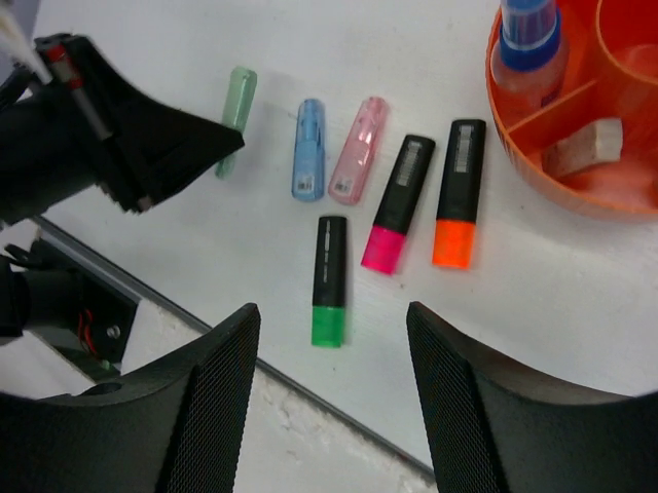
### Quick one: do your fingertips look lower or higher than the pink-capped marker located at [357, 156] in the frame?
lower

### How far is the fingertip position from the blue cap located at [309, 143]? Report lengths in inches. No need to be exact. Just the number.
8

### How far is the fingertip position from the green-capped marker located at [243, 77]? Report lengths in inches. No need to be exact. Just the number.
8

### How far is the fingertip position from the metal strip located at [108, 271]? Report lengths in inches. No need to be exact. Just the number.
15

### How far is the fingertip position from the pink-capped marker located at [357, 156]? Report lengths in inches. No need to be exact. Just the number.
7

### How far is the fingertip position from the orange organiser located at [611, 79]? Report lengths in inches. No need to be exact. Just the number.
6

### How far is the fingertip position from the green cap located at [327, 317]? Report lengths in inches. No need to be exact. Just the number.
7

